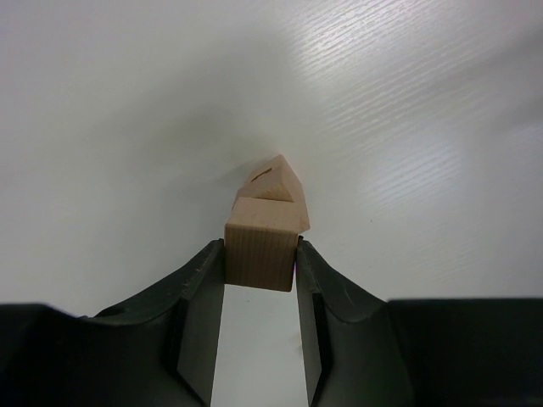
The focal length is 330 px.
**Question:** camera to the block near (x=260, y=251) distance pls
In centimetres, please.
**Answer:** I'd say 13.4 centimetres.

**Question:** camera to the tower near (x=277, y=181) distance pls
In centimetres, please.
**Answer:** I'd say 16.4 centimetres.

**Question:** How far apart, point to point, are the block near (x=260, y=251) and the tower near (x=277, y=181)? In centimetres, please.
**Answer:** That's roughly 4.3 centimetres.

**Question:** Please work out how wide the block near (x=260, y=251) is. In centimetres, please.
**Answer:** I'd put it at 2.8 centimetres.

